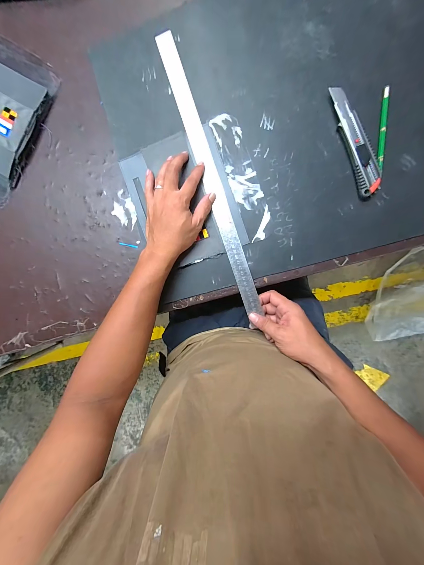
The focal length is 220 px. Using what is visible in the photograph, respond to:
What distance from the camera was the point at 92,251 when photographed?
1.360 ft

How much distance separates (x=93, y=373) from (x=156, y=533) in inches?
8.04

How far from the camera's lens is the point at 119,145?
1.291 ft

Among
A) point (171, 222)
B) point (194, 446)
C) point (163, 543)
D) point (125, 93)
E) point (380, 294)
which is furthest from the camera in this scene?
point (380, 294)

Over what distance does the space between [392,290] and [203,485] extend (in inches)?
48.88

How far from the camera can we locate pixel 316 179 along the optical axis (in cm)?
36.3

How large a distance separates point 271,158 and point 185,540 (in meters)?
0.467

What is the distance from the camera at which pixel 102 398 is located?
11.81 inches

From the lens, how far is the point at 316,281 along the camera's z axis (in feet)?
3.617

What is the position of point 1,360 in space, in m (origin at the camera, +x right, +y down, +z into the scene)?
(-1.108, 0.412, 1.143)

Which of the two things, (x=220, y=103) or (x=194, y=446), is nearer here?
(x=194, y=446)

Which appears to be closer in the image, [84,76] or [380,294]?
[84,76]

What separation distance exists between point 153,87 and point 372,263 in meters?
1.150

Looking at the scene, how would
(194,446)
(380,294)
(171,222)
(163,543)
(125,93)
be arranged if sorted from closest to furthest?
(163,543)
(194,446)
(171,222)
(125,93)
(380,294)

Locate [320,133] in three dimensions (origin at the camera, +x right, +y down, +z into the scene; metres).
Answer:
(0.178, -0.245, 0.357)

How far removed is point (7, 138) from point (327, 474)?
0.682 meters

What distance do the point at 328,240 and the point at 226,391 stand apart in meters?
0.290

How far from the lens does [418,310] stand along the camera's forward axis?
0.995 metres

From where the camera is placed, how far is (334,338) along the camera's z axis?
45.43 inches

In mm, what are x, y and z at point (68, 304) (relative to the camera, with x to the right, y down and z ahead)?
(-278, 42, 422)

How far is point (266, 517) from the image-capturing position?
172 millimetres

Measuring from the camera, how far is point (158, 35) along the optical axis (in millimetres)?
372

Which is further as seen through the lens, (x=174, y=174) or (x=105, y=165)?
(x=105, y=165)
